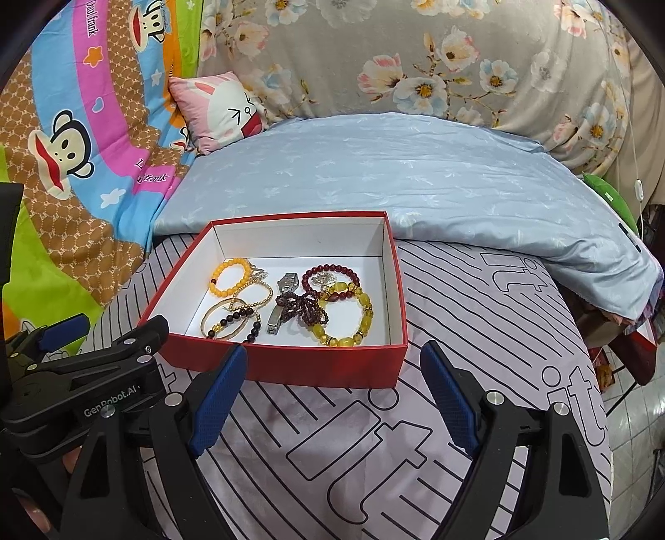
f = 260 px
Input: Estimate depth: point (x=166, y=245). I need it in centimeters.
Output: 39.7
Input: Need the closer of point (x=381, y=381) and point (x=485, y=135) to the camera.
Output: point (x=381, y=381)
Input: How far off is point (x=487, y=294) from whoever took this picture, in centimeters?
Output: 26.5
Input: Which has the larger depth value, point (x=551, y=262) or point (x=256, y=376)?
Output: point (x=551, y=262)
Input: What's the range from the camera to point (x=147, y=128), in centimeters?
Output: 51.3
Input: Between point (x=381, y=381) and point (x=551, y=262), what's the distance, in centimeters?
Output: 36.1
